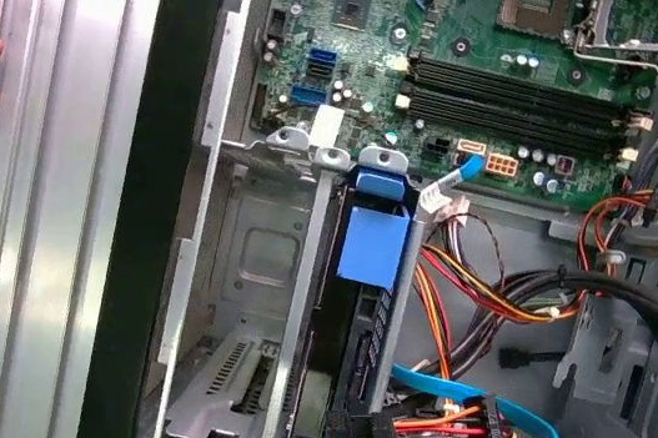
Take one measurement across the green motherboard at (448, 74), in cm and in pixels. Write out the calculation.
Physical span ≈ 25.2 cm
Opposite edges: (259, 74), (656, 74)
Apparent span = 656 - 259 = 397 px
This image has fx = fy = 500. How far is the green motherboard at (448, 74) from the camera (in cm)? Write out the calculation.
Distance from the camera = focal length × physical span / apparent span = 500 × 25.2 / 397 = 31.7 cm
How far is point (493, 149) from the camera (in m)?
0.315
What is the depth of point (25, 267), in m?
0.343
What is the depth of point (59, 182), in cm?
33.8
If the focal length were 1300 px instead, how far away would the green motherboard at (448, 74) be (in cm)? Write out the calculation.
Distance from the camera = focal length × physical span / apparent span = 1300 × 25.2 / 397 = 82.5 cm
